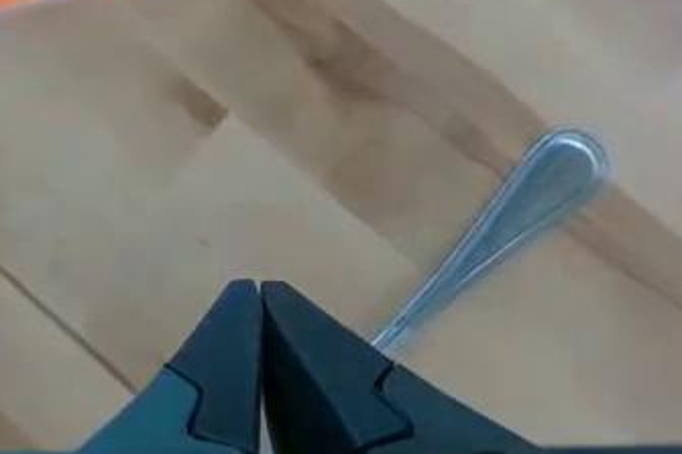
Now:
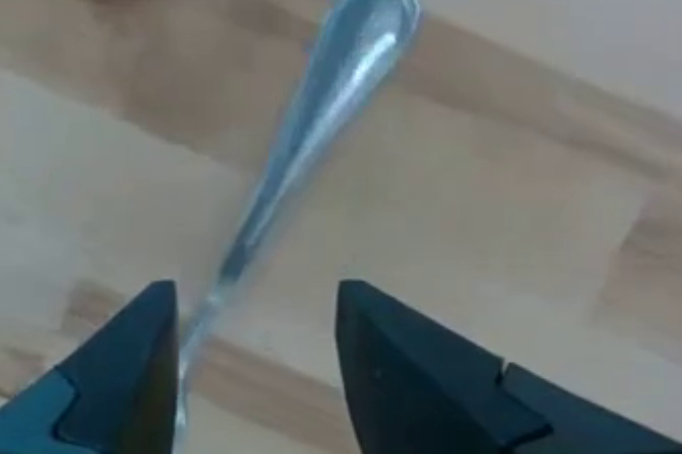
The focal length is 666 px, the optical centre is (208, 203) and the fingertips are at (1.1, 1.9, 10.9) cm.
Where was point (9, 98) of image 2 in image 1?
[233, 142]
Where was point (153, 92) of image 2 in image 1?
[357, 175]
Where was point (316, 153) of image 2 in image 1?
[486, 268]
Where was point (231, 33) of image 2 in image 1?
[439, 147]
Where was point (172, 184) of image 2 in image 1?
[351, 255]
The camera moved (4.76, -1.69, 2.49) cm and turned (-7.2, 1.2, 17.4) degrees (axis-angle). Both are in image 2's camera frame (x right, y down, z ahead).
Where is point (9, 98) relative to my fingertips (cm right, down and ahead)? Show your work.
In image 1: (233, 142)
Lens distortion: small
Without the rotation = (233, 142) rotated by (7.2, -1.2, -17.4) degrees = (187, 55)
Disparity in x = 187 - 9 = 178 px
Pixels from centre = 187 - 208 = -21 px
Depth = (focal length * move right - pixels from centre * move ahead) / disparity = (666 * 4.76 - (-21) * 2.49) / 178 = (3170.16 - (-52.29)) / 178 = 3222.45 / 178 = 18.1 cm
Right of the camera = (x - centre x) * depth / focal length = (9 - 208) * 18.1 / 666 = -5.4 cm
Down from the camera = (y - centre y) * depth / focal length = (98 - 203) * 18.1 / 666 = -2.9 cm
Offset = (right, down, depth) - fingertips = (-5.4, -2.9, 18.1) - (1.1, 1.9, 10.9) = (-6.5, -4.8, 7.2) cm
Would the fingertips close on that exact spot? no
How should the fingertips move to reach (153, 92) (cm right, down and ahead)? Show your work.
In image 1: (357, 175)
Lens distortion: small
Without the rotation = (357, 175) rotated by (7.2, -1.2, -17.4) degrees = (317, 50)
Disparity in x = 317 - 153 = 164 px
Pixels from centre = 317 - 208 = 109 px
Depth = (focal length * move right - pixels from centre * move ahead) / disparity = (666 * 4.76 - 109 * 2.49) / 164 = (3170.16 - 271.41) / 164 = 2898.75 / 164 = 17.7 cm
Right of the camera = (x - centre x) * depth / focal length = (153 - 208) * 17.7 / 666 = -1.5 cm
Down from the camera = (y - centre y) * depth / focal length = (92 - 203) * 17.7 / 666 = -2.9 cm
Offset = (right, down, depth) - fingertips = (-1.5, -2.9, 17.7) - (1.1, 1.9, 10.9) = (-2.6, -4.8, 6.8) cm
Would the fingertips close on that exact spot? no
